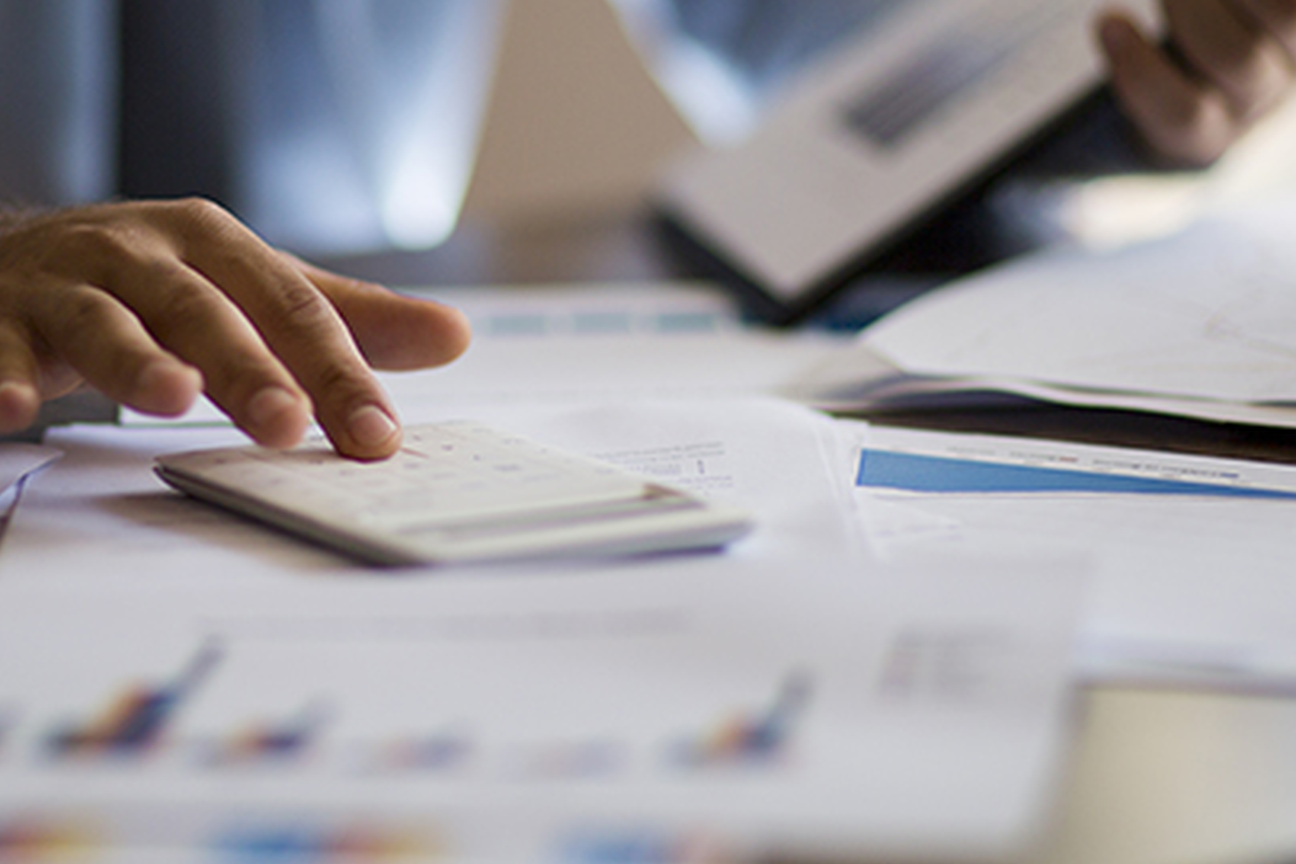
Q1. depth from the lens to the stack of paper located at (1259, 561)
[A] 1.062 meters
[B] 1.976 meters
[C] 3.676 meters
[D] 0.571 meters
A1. [D] 0.571 meters

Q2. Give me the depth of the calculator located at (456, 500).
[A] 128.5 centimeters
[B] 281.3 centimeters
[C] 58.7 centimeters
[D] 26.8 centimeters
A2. [C] 58.7 centimeters

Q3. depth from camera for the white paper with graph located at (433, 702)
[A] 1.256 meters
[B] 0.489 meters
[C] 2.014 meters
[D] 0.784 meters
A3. [B] 0.489 meters

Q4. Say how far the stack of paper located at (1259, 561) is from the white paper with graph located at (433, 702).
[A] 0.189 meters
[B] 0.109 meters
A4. [A] 0.189 meters

